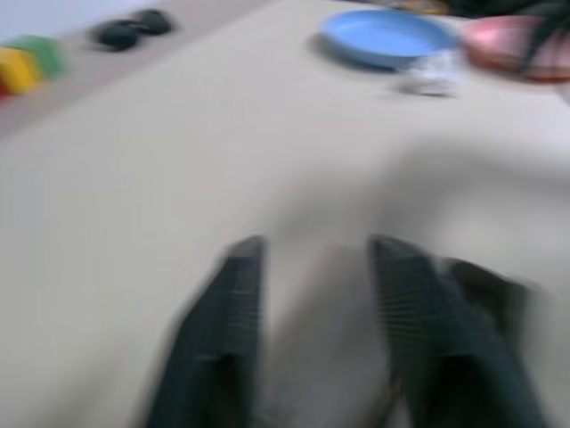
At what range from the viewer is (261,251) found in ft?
0.302

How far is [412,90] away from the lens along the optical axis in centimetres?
43.5

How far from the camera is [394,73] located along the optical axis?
468 millimetres

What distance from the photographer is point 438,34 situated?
0.528 metres

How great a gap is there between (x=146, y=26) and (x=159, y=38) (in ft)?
0.092

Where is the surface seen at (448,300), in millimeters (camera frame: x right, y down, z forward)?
(32, 17, 68)

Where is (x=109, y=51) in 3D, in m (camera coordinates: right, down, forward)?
(-0.262, -0.244, 0.513)

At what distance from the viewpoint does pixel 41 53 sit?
0.432 m

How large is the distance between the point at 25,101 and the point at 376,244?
1.558 ft

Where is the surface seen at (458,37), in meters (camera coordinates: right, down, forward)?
(0.277, -0.286, 0.557)

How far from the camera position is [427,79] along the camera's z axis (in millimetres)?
421

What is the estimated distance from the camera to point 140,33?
55.4 centimetres

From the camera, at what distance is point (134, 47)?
0.524 meters

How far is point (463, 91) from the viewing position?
1.430ft
